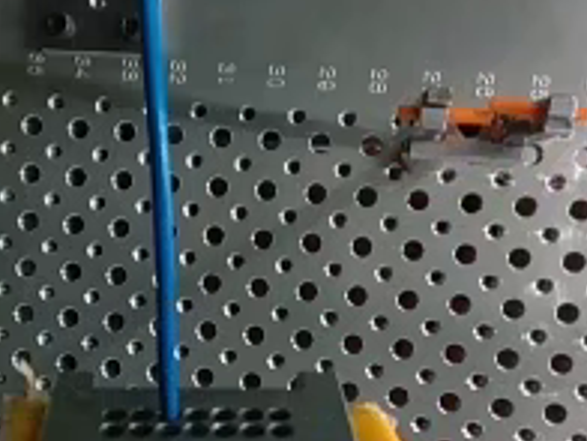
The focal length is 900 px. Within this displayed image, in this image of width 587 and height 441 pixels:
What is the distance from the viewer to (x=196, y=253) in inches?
14.65

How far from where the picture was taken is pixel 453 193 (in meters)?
0.367

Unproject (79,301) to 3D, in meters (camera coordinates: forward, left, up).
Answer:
(0.375, 0.091, -0.034)

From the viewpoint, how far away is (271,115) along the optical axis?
369mm

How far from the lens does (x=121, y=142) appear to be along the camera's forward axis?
0.372m

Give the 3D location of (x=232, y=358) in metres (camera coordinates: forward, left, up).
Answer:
(0.378, 0.026, -0.058)

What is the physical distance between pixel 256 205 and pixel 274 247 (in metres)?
0.019

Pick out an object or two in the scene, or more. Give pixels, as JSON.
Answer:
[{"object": "blue cable", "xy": [163, 190]}, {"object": "forked clip", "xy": [483, 124]}]

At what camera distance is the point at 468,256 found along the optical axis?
373 millimetres

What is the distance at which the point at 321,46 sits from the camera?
1.207 ft

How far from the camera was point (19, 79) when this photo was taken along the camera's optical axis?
373 millimetres

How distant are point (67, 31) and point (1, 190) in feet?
0.236

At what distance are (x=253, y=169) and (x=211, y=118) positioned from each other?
2.7 centimetres

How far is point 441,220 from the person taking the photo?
0.368 metres

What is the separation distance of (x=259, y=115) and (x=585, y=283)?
0.143 meters
